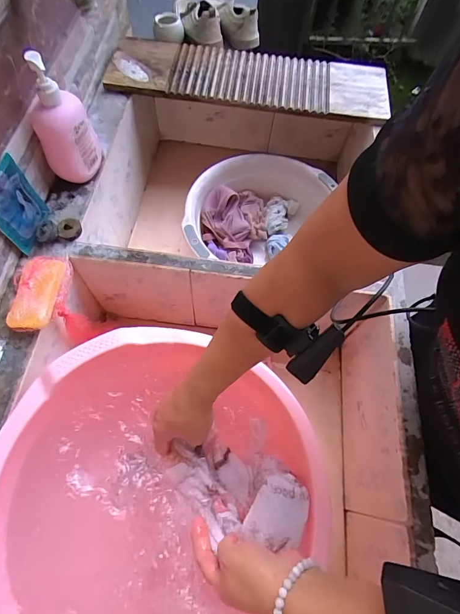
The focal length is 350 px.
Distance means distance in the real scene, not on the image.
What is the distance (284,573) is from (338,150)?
95.3cm

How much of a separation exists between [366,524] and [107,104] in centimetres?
87.0

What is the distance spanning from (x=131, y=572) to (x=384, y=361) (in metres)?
0.42

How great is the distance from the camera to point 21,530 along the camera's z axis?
397mm

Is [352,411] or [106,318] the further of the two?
[106,318]

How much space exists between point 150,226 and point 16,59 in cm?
38.9

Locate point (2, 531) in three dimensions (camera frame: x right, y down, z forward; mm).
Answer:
(-252, 249, 391)

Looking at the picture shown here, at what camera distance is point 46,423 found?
1.485ft

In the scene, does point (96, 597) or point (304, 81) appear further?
point (304, 81)

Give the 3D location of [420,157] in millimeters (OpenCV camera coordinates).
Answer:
(118, -93, 216)

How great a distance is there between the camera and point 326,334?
36.4 centimetres

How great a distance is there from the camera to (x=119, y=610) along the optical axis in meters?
0.38

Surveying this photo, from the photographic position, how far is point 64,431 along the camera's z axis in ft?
1.50

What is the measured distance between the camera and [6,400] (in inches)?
17.55

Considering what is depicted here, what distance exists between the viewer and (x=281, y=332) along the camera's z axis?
0.35 m

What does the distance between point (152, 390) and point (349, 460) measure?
34.9 centimetres

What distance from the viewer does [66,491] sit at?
42.7 cm

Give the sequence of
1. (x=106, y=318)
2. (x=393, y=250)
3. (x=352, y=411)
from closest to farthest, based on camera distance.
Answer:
(x=393, y=250), (x=352, y=411), (x=106, y=318)

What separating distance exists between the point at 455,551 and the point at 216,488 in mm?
1068

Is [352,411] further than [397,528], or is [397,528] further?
[352,411]

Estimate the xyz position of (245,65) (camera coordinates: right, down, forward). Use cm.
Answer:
(3.5, -53.2, 77.0)

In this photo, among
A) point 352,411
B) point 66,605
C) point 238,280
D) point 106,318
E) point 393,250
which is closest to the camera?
point 393,250

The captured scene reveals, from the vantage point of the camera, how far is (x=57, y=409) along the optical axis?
465 millimetres
